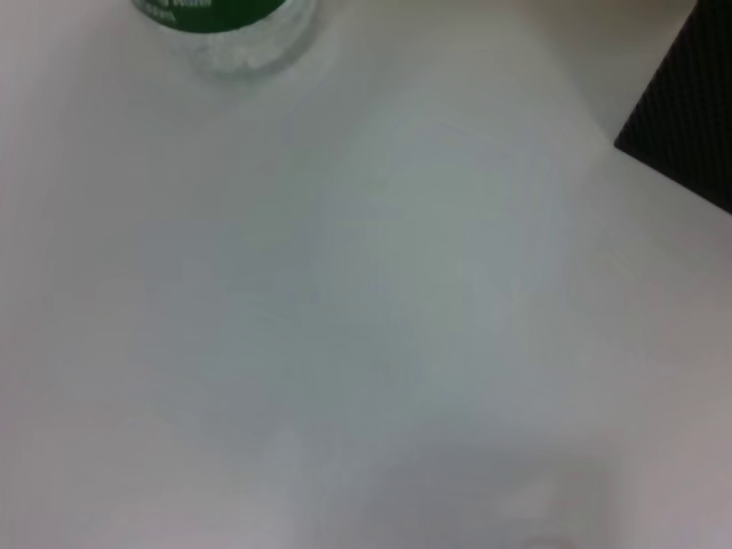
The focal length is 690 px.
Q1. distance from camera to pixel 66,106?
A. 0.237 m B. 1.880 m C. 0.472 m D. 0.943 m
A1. A.

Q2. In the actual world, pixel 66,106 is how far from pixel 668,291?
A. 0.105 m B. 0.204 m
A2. B.

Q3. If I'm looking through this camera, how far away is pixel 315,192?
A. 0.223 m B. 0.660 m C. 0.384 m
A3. A.

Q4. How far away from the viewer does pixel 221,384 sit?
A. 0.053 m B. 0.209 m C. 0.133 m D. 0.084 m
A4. B.

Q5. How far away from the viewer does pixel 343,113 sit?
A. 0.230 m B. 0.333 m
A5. A.

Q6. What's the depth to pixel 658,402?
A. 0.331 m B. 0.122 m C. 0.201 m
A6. C.

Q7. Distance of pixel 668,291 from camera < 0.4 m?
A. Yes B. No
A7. A.

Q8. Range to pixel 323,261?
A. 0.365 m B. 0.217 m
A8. B.

